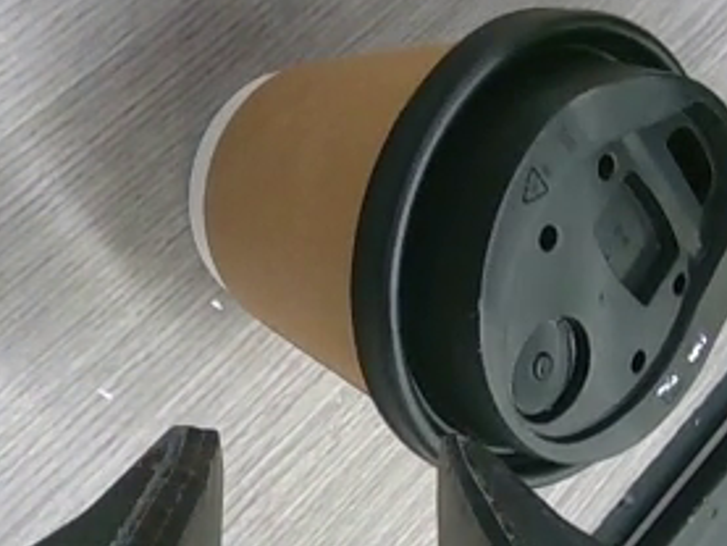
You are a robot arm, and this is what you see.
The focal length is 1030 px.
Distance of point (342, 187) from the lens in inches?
7.0 inches
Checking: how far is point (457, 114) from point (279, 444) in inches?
5.3 inches
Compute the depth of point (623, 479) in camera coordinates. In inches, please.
14.7 inches
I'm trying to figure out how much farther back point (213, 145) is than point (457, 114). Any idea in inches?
2.7 inches
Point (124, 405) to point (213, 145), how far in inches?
2.6 inches
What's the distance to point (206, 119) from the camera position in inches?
9.5 inches
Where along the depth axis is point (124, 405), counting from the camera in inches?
9.6 inches
